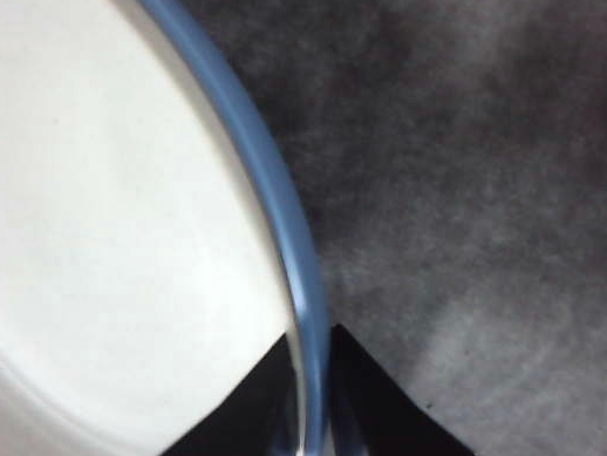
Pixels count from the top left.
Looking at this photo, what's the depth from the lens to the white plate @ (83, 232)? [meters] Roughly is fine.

0.16 meters.

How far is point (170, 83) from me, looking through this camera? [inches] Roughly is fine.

5 inches.

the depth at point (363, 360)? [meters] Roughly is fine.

0.10 meters.

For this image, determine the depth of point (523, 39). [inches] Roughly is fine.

4 inches.

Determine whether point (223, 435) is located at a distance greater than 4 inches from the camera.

No.

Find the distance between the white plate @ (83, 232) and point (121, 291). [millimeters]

21 millimeters.

